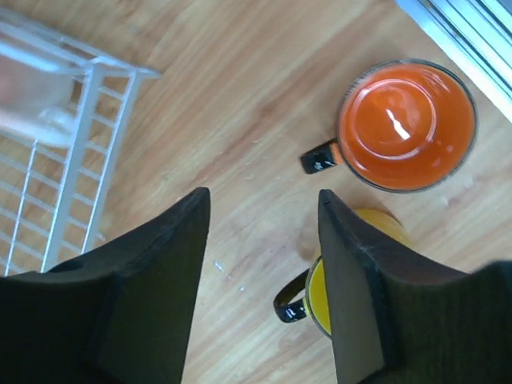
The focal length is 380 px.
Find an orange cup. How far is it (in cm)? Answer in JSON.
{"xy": [408, 116], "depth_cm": 31.8}
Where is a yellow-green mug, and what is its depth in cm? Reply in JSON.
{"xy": [313, 306], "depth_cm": 27.4}
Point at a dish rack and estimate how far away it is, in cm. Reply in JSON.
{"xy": [38, 195], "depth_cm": 41.4}
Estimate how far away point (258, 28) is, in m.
0.340
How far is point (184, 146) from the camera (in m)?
0.371
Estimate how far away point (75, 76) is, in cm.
34.9
